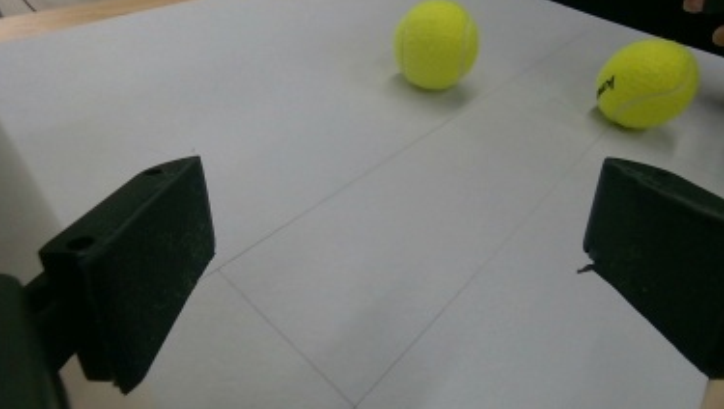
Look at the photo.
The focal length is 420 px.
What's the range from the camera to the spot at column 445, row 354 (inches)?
The spot at column 445, row 354 sits about 7 in away.
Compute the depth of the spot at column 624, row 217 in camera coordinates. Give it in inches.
3 in.
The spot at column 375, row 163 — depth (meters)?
Approximately 0.26 m.
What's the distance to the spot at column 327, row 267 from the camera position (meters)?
The spot at column 327, row 267 sits about 0.20 m away.
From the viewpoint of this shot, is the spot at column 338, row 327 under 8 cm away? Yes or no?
no
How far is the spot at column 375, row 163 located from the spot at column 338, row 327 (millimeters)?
Roughly 118 mm in a straight line.
